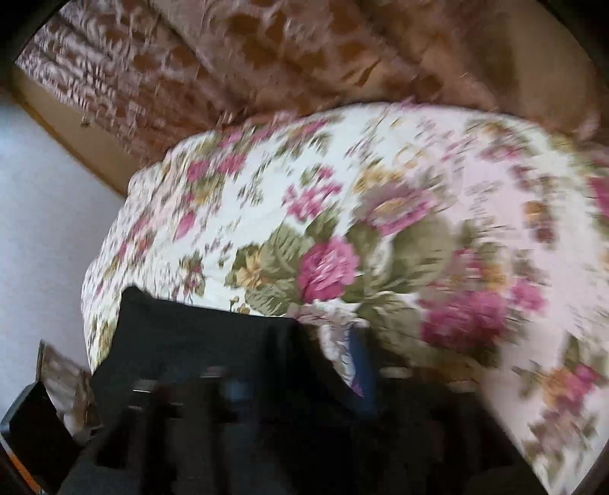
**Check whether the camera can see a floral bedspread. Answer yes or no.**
Yes

